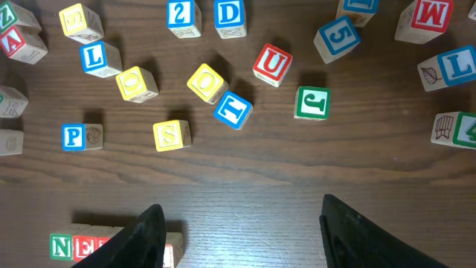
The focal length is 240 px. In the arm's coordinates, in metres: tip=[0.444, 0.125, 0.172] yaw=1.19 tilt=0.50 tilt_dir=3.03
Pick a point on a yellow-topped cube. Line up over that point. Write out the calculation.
Yellow-topped cube: at (207, 84)
Spot straight below the gripper: (259, 172)
Gap right in the picture ~ -0.051 m
Gap up in the picture ~ 0.093 m
Picture right, in the arm's axes = (cos(yaw), sin(yaw)) = (cos(1.19), sin(1.19)) = (0.372, 0.928)
Picture up, in the arm's axes = (-sin(yaw), cos(yaw)) = (-0.928, 0.372)
Move = gap right * picture right + gap up * picture up = -0.051 * (0.372, 0.928) + 0.093 * (-0.928, 0.372) = (-0.105, -0.013) m
New position = tip + move = (0.444, 0.125) + (-0.105, -0.013) = (0.339, 0.112) m
Length of the move = sqrt((-0.105)**2 + (-0.013)**2) = 0.106 m
Lined up to begin with (within 0.02 m)? 0.106 >= 0.02, so no
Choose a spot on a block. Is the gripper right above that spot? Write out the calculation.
Block: at (271, 66)
Spot straight below the gripper: (259, 172)
Gap right in the picture ~ 0.015 m
Gap up in the picture ~ 0.107 m
Picture right, in the arm's axes = (cos(yaw), sin(yaw)) = (cos(1.19), sin(1.19)) = (0.372, 0.928)
Picture up, in the arm's axes = (-sin(yaw), cos(yaw)) = (-0.928, 0.372)
Move = gap right * picture right + gap up * picture up = 0.015 * (0.372, 0.928) + 0.107 * (-0.928, 0.372) = (-0.094, 0.054) m
New position = tip + move = (0.444, 0.125) + (-0.094, 0.054) = (0.350, 0.179) m
Length of the move = sqrt((-0.094)**2 + 0.054**2) = 0.108 m
Lined up (within 0.02 m)? 0.108 >= 0.02, so no
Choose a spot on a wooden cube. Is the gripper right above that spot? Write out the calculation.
Wooden cube: at (82, 24)
Spot straight below the gripper: (259, 172)
Gap right in the picture ~ -0.196 m
Gap up in the picture ~ 0.165 m
Picture right, in the arm's axes = (cos(yaw), sin(yaw)) = (cos(1.19), sin(1.19)) = (0.372, 0.928)
Picture up, in the arm's axes = (-sin(yaw), cos(yaw)) = (-0.928, 0.372)
Move = gap right * picture right + gap up * picture up = -0.196 * (0.372, 0.928) + 0.165 * (-0.928, 0.372) = (-0.226, -0.121) m
New position = tip + move = (0.444, 0.125) + (-0.226, -0.121) = (0.218, 0.004) m
Length of the move = sqrt((-0.226)**2 + (-0.121)**2) = 0.256 m
Lined up (within 0.02 m)? 0.256 >= 0.02, so no
